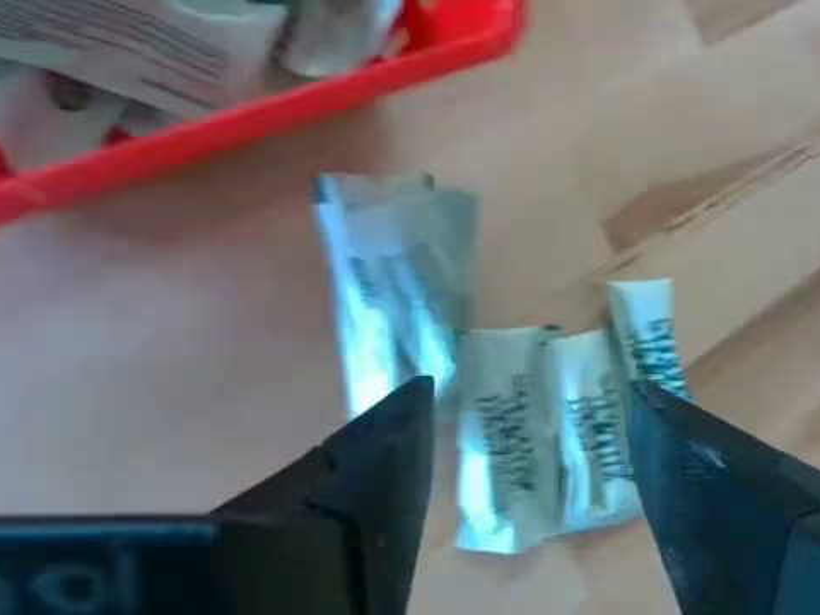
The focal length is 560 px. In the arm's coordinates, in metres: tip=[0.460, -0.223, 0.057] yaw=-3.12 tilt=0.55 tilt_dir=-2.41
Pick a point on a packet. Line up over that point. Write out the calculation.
Packet: pixel (508, 486)
Going straight down, the gripper lands at: (462, 385)
Gap right in the picture ≈ 0.012 m
Gap up in the picture ≈ -0.028 m
Picture right, in the arm's axes = (cos(yaw), sin(yaw)) = (cos(-3.12), sin(-3.12)) = (-1.000, -0.022)
Picture up, in the arm's axes = (-sin(yaw), cos(yaw)) = (0.022, -1.000)
Move = gap right × picture right + gap up × picture up = 0.012 × (-1.000, -0.022) + (-0.028) × (0.022, -1.000) = (-0.013, 0.028) m
New position = tip + move = (0.460, -0.223) + (-0.013, 0.028) = (0.447, -0.195) m
Distance to move = √((-0.013)² + 0.028²) = 0.031 m
Lined up before moving (within 0.02 m)? 0.031 ≥ 0.02, so no
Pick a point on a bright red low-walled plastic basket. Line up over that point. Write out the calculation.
Bright red low-walled plastic basket: pixel (446, 28)
Going straight down, the gripper lands at: (462, 385)
Gap right in the picture ≈ -0.017 m
Gap up in the picture ≈ 0.074 m
Picture right, in the arm's axes = (cos(yaw), sin(yaw)) = (cos(-3.12), sin(-3.12)) = (-1.000, -0.022)
Picture up, in the arm's axes = (-sin(yaw), cos(yaw)) = (0.022, -1.000)
Move = gap right × picture right + gap up × picture up = -0.017 × (-1.000, -0.022) + 0.074 × (0.022, -1.000) = (0.019, -0.074) m
New position = tip + move = (0.460, -0.223) + (0.019, -0.074) = (0.479, -0.297) m
Distance to move = √(0.019² + (-0.074)²) = 0.076 m
Lined up before moving (within 0.02 m)? 0.076 ≥ 0.02, so no
